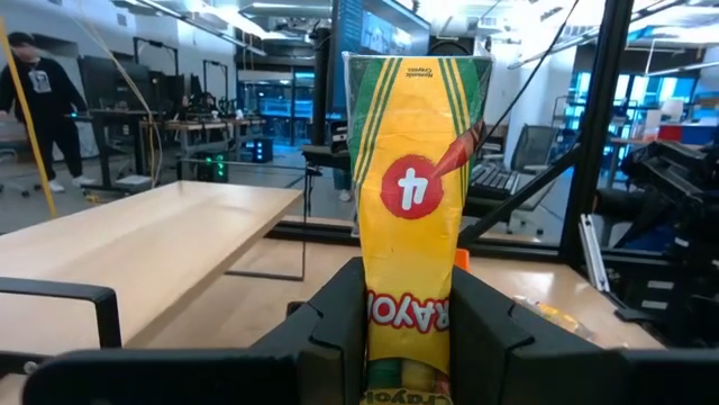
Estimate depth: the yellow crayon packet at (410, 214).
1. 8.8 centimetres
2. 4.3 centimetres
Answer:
1
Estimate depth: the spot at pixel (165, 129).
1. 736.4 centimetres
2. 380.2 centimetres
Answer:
2
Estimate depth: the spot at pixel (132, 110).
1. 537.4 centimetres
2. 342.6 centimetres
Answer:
2
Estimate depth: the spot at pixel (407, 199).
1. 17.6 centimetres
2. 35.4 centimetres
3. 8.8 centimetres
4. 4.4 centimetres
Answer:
3
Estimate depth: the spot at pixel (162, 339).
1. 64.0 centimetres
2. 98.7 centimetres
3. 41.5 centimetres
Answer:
3
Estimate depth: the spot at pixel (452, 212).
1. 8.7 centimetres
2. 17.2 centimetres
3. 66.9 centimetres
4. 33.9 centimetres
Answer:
1
